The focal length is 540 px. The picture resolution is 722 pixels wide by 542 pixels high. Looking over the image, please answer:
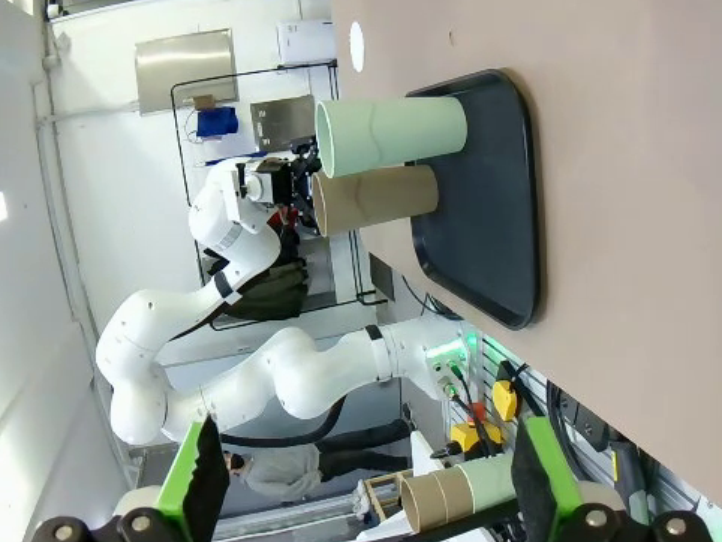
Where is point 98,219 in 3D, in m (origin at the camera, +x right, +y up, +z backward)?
(-2.111, 0.431, -4.000)

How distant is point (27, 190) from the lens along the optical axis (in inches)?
125.89

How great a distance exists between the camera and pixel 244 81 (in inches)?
160.17

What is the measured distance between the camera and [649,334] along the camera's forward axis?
356mm

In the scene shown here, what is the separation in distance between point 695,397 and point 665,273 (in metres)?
0.088

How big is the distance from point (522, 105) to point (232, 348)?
409.1 cm

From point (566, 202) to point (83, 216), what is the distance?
428.7 cm

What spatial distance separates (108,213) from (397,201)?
12.887ft

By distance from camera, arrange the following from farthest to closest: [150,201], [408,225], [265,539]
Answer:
1. [150,201]
2. [265,539]
3. [408,225]

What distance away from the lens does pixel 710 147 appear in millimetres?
271

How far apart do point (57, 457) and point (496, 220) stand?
3421mm

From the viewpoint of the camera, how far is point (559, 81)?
0.409 metres

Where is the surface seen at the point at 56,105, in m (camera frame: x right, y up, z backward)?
(-2.418, 1.343, -3.711)

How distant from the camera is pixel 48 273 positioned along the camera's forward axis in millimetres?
3450

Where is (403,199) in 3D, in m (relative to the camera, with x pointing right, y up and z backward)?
(0.055, 0.092, -0.696)

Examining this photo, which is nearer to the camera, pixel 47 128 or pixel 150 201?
pixel 47 128

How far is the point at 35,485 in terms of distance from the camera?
252.9 centimetres

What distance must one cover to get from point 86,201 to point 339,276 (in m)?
2.220

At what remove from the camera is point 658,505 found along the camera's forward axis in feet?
1.758

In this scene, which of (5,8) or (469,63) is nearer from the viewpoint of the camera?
(469,63)

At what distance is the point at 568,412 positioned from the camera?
0.714 m

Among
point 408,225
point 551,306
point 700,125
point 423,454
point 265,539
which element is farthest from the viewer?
point 265,539

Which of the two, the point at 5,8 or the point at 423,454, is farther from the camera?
the point at 5,8
